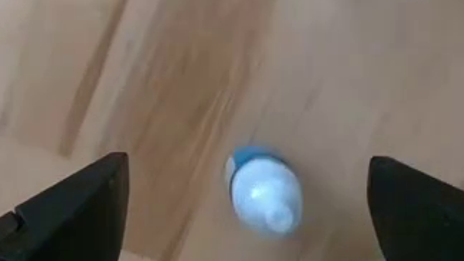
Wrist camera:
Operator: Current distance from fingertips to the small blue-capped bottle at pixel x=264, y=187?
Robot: About 0.2 cm from the small blue-capped bottle at pixel x=264, y=187.
